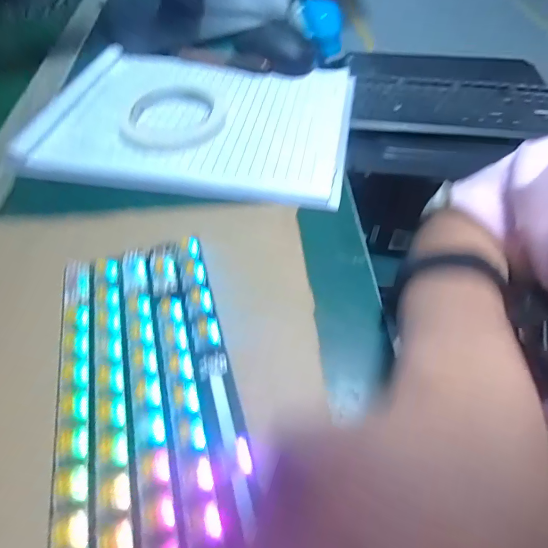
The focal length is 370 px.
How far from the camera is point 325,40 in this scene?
45.53 inches

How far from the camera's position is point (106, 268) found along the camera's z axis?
0.249 m

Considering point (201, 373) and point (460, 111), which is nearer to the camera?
point (201, 373)

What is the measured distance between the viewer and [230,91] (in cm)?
40.7

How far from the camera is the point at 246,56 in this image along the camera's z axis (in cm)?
41.2

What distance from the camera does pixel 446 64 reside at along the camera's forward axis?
691mm

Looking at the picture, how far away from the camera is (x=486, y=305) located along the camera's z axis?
0.171m

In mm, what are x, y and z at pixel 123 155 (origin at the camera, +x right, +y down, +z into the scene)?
(-136, -107, 331)

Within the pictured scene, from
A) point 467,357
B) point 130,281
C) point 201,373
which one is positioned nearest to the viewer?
point 467,357

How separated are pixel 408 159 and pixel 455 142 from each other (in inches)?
2.89

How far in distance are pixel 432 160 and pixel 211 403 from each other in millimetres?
464

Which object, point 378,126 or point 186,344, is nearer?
point 186,344

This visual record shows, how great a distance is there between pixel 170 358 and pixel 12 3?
2.458 feet

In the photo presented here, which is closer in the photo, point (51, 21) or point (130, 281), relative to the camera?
point (130, 281)

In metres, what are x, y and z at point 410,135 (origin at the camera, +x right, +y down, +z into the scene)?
(0.196, -0.199, 0.524)

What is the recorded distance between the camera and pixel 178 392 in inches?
7.79

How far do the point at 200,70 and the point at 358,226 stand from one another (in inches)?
11.42

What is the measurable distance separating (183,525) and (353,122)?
523 mm

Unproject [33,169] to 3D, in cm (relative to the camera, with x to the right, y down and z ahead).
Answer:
(-21.5, -9.3, 32.6)

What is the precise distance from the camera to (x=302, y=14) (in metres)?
1.260

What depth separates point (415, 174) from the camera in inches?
19.72

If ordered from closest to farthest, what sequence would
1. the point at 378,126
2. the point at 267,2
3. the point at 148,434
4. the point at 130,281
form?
1. the point at 148,434
2. the point at 130,281
3. the point at 378,126
4. the point at 267,2

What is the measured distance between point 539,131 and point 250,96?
41.0 centimetres
